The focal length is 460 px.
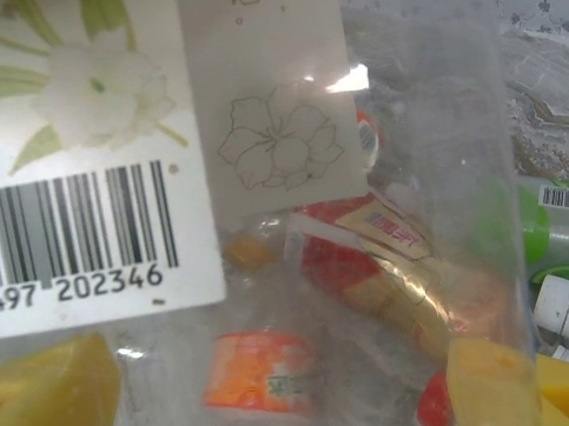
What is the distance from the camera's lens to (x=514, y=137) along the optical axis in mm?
390

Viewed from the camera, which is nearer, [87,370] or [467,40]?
[87,370]

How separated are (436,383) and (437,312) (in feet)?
0.117

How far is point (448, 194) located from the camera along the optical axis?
14.06 inches

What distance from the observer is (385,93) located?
47.0 centimetres

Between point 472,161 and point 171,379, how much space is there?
11.33 inches

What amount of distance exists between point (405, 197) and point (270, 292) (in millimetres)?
121

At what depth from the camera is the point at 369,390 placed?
0.286m

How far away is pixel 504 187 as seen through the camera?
1.136ft

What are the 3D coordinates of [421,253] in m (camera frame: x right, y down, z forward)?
(0.077, 0.023, 0.261)

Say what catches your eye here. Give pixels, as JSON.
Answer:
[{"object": "barcoded bottle", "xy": [57, 140]}]

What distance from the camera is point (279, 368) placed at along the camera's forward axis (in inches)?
10.02

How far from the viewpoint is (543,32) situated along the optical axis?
493mm

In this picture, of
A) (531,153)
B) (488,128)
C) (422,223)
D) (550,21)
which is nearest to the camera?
(422,223)

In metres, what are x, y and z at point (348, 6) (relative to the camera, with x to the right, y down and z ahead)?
(0.090, -0.292, 0.633)

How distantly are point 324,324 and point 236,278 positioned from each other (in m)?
0.081

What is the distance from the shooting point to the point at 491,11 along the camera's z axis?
20.32 inches

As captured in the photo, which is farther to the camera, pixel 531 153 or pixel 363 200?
pixel 531 153
